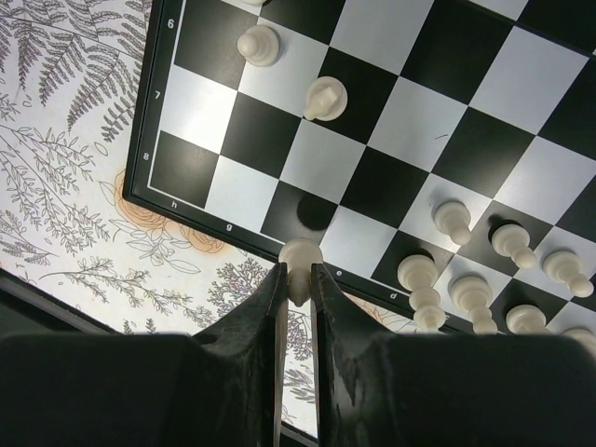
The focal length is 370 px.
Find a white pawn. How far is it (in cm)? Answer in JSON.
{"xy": [563, 265], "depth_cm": 16.7}
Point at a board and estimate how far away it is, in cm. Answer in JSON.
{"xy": [470, 111], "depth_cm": 15.2}
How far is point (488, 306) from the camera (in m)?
0.190
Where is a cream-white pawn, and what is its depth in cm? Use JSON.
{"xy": [509, 241], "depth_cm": 16.5}
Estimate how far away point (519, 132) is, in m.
0.152
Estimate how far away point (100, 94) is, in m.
0.192
